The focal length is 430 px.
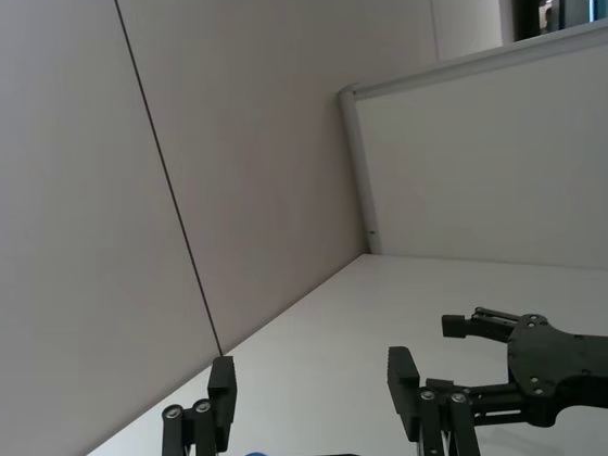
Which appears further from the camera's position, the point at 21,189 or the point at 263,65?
the point at 263,65

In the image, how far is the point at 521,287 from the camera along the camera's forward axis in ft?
2.182

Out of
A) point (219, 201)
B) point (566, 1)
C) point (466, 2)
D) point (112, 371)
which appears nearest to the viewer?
point (112, 371)

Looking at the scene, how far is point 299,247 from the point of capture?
0.772 meters

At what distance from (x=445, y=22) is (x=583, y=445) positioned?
1.032 meters

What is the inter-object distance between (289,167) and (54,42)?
39.1 centimetres

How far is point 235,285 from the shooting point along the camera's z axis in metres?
0.663

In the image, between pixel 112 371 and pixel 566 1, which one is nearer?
pixel 112 371

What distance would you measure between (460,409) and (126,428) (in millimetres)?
498

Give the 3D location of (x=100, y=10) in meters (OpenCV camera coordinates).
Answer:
(-0.241, -0.257, 0.490)

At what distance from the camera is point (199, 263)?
2.003ft

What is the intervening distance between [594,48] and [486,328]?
1.465 feet

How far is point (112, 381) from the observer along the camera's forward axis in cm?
51.2

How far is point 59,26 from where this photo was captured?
458mm

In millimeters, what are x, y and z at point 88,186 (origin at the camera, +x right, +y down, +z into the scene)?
(-252, -49, 488)

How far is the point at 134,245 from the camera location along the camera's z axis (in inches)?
20.95

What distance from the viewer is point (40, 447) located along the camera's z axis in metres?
0.447

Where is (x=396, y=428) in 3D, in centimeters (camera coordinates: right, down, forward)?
(9.6, 20.9, 45.0)

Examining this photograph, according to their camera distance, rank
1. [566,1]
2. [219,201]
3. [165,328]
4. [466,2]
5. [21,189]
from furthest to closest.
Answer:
1. [566,1]
2. [466,2]
3. [219,201]
4. [165,328]
5. [21,189]

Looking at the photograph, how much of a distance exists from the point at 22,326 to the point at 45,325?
2.2 centimetres

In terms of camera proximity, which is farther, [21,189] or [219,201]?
[219,201]

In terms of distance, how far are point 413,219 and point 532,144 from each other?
24.0cm

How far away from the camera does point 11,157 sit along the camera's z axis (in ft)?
1.402
